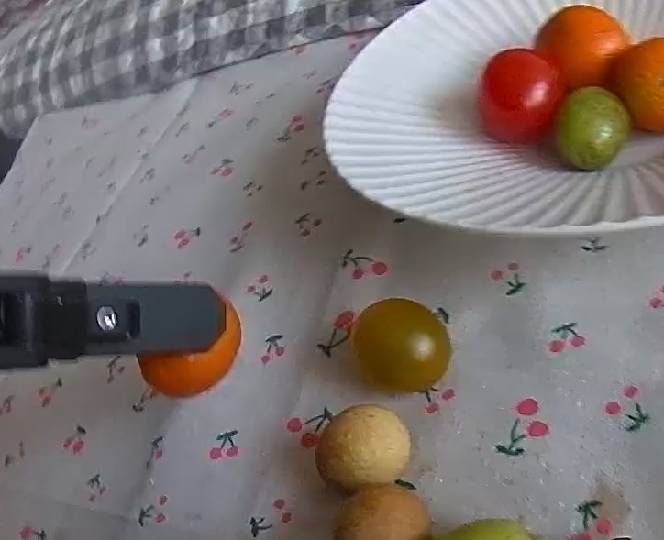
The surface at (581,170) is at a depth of 0.238 m.
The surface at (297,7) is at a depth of 0.421 m.
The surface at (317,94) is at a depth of 0.370 m.
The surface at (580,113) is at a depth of 0.229 m.
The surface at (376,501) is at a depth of 0.166 m.
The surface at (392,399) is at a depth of 0.213 m.
